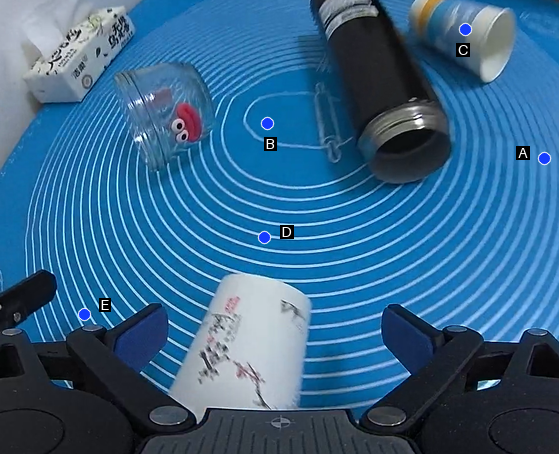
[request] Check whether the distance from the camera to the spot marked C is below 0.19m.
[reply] No
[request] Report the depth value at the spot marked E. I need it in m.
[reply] About 0.243m
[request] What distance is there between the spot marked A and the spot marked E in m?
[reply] About 0.373m
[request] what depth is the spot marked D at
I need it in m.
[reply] About 0.246m
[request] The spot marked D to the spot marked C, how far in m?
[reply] About 0.234m
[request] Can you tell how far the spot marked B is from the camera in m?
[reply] About 0.293m
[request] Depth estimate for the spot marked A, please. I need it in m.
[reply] About 0.233m
